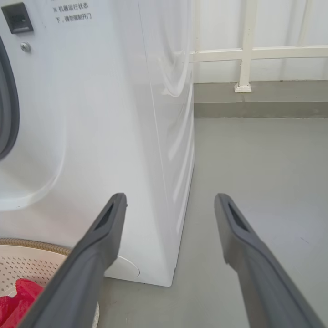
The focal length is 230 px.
The depth of the white railing at <281, 51> is 853 millimeters.
The estimated distance from the white railing at <281, 51> to point <177, 308> is 928 millimeters.
As far as I can tell, point <177, 308> is 412 millimeters from the camera.
The distance separating point <141, 56> and point <161, 32> is roughly 78 millimeters.
